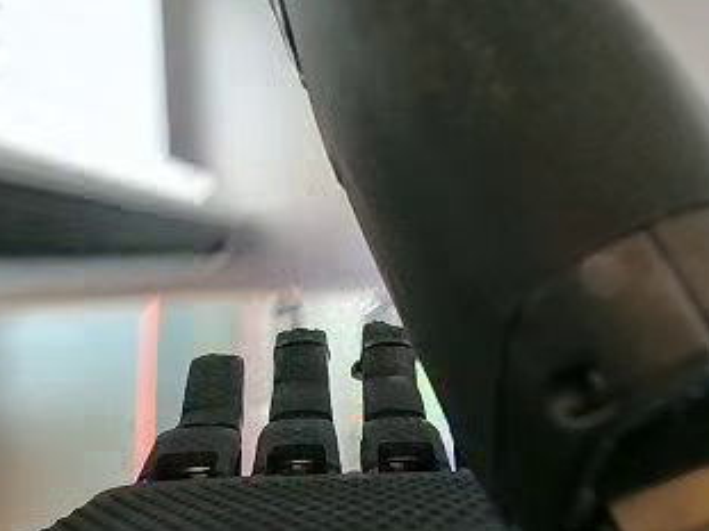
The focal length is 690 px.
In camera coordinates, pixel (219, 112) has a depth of 66 cm.
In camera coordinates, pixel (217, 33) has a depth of 66 cm.
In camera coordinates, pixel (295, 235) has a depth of 66 cm.
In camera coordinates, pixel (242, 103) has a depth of 66 cm.
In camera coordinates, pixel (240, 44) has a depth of 66 cm.
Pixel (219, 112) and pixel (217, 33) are 8 cm apart.
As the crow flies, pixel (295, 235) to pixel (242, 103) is 14 cm.
